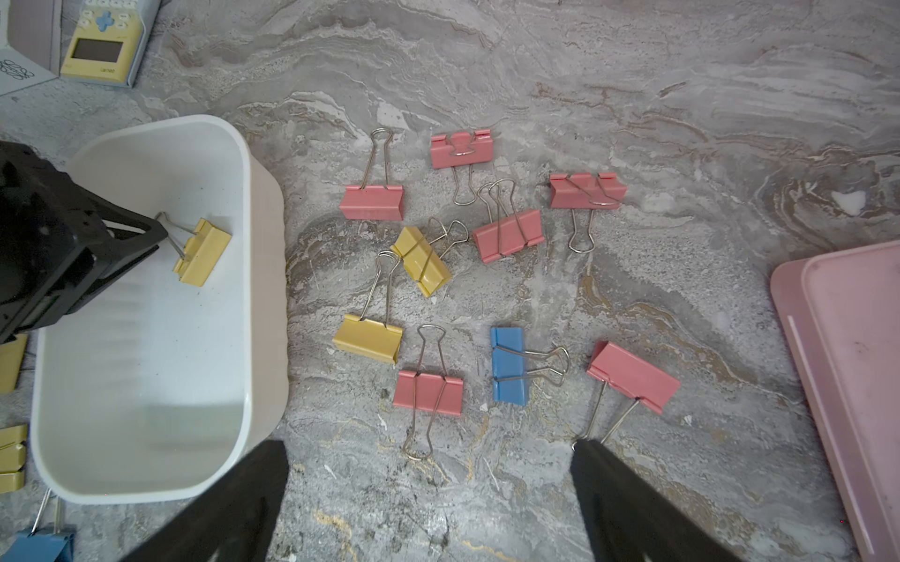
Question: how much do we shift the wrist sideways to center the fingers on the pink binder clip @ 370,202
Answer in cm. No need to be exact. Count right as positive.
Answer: -5

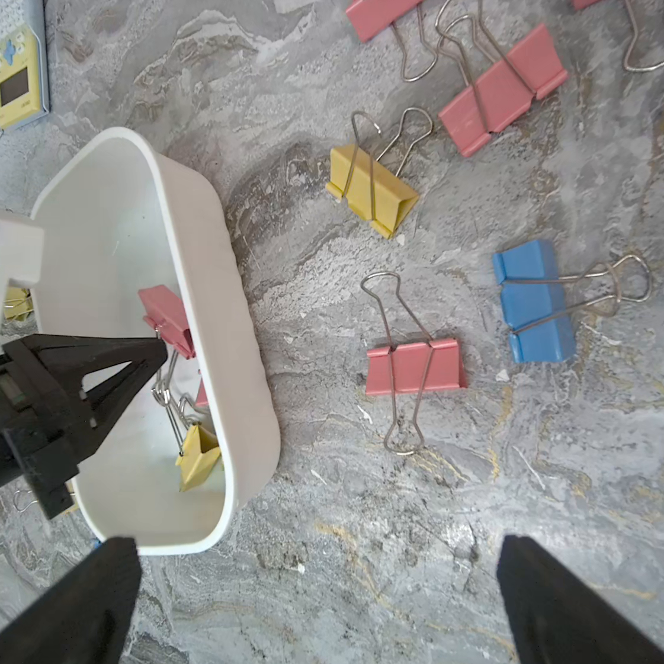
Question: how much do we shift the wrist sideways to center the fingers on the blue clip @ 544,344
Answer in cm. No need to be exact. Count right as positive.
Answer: 10

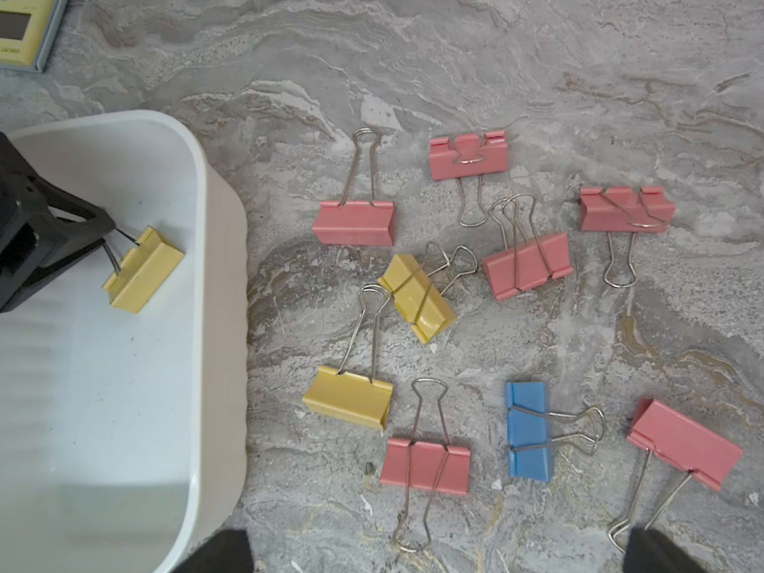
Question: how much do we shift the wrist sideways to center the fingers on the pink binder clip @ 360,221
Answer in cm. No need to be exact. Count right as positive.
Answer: -5

